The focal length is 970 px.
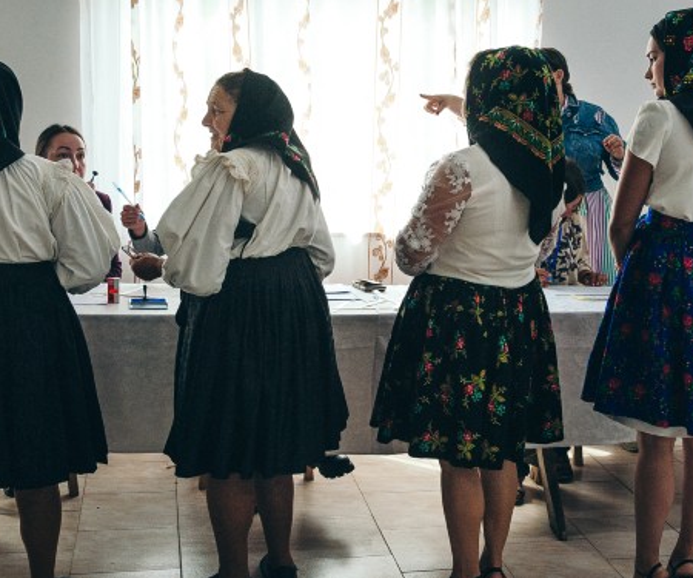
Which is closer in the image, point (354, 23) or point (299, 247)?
point (299, 247)

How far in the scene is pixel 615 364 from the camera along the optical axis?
224 centimetres

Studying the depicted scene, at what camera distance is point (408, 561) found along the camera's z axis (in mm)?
2603

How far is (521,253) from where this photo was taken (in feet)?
7.02

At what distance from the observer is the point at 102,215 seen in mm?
2114

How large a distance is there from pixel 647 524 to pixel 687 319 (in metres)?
0.50

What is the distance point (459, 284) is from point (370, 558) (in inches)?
35.6

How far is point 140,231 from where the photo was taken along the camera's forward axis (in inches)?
122

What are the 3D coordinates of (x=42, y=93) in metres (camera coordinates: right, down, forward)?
(-1.34, -0.86, 4.21)

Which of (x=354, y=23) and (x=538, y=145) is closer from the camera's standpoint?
(x=538, y=145)

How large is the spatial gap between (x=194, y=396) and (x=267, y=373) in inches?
6.7

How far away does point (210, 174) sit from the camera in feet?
6.76

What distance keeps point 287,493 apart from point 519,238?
82cm

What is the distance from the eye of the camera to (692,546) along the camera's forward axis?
2.31 metres

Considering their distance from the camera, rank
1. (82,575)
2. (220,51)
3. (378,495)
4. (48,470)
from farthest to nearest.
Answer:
(220,51)
(378,495)
(82,575)
(48,470)

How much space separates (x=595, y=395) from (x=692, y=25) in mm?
856

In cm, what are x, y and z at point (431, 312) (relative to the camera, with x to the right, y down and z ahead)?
(19, 5, 216)

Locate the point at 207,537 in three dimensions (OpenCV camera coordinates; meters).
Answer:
(-0.39, 0.70, 2.73)

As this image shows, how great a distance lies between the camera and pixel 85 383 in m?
2.13

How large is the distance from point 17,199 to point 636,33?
3586 mm

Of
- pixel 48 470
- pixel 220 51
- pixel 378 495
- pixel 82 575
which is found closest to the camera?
pixel 48 470

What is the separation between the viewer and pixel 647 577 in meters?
2.34
